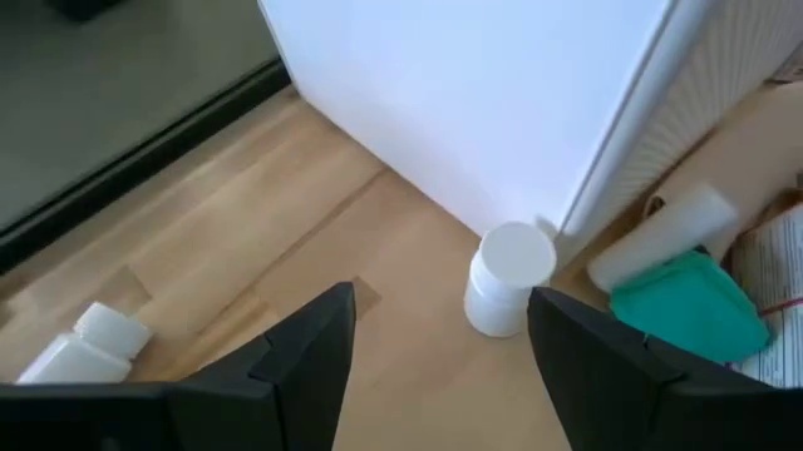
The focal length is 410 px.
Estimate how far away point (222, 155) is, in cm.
32.8
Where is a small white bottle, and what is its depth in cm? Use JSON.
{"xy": [515, 261], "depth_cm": 18.6}
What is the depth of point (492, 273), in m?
0.184
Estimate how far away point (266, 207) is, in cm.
29.9
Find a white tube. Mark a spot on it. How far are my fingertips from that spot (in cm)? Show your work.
Where the fingertips would meet: at (442, 300), depth: about 11.0 cm
White tube: at (698, 212), depth: about 20.6 cm
Forward = object depth - fingertip depth = 20.6 - 11.0 = 9.6 cm
Right of the fingertips: about 14.0 cm
Down from the fingertips: about -2.8 cm
Distance = sqrt(forward^2 + right^2 + down^2) = sqrt(9.6^2 + 14.0^2 + (-2.8)^2) = 17.2 cm
